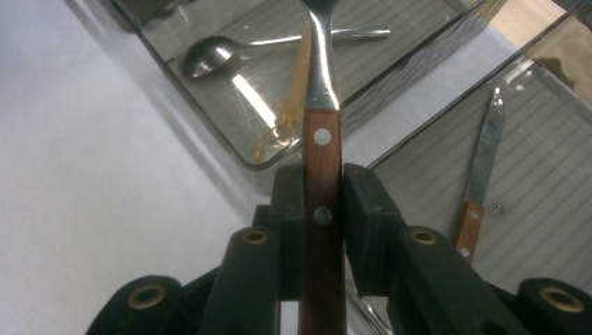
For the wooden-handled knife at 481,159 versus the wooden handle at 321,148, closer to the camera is the wooden handle.
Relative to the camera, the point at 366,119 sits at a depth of 236 mm.
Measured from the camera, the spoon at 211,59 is 255 mm away.
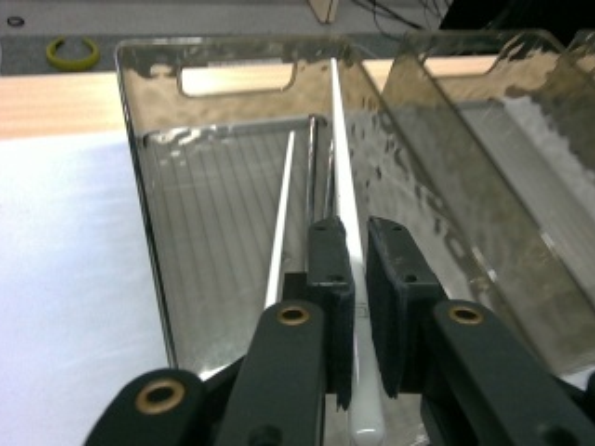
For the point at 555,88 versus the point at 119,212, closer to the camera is the point at 119,212.
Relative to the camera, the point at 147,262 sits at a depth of 255 mm.
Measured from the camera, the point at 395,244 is 88 mm away.
